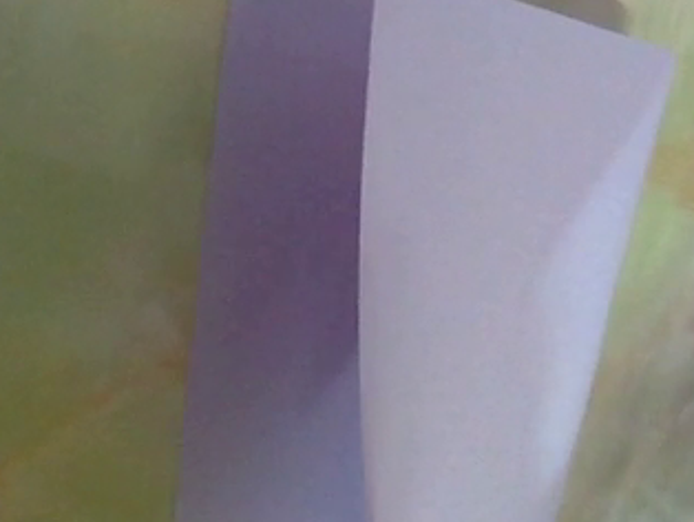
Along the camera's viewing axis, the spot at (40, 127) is 3 inches out.
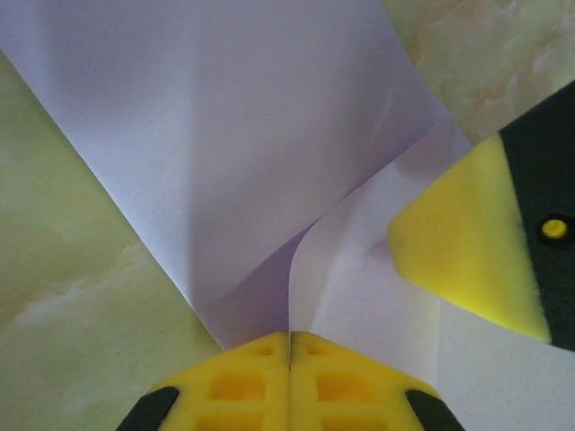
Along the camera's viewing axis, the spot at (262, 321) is 4 inches out.
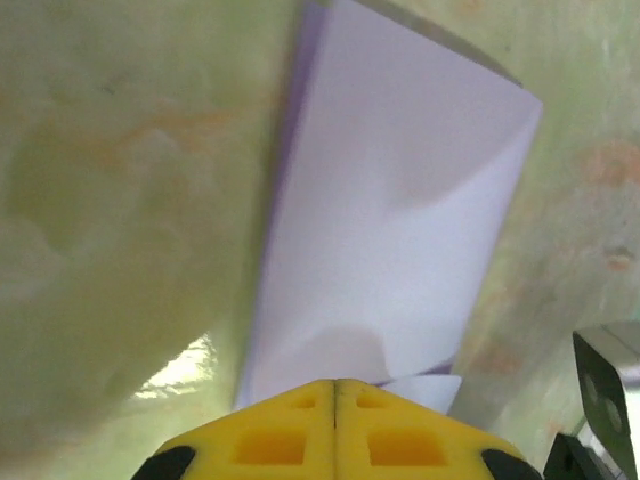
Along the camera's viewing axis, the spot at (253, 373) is 4 inches out.
